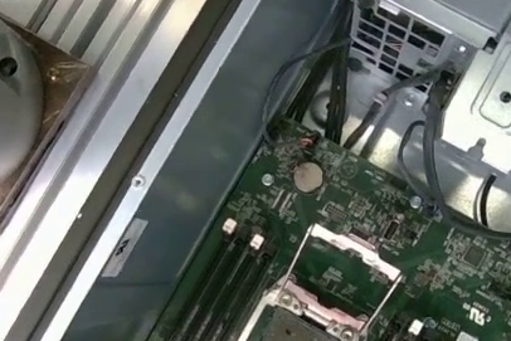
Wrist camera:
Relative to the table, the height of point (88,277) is 0.169 metres.
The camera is 0.353 metres above the table.
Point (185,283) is 0.022 metres above the table.
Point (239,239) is 0.031 metres above the table.
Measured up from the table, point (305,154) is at 0.019 metres.
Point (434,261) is 0.015 metres above the table.
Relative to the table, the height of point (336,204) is 0.018 metres.
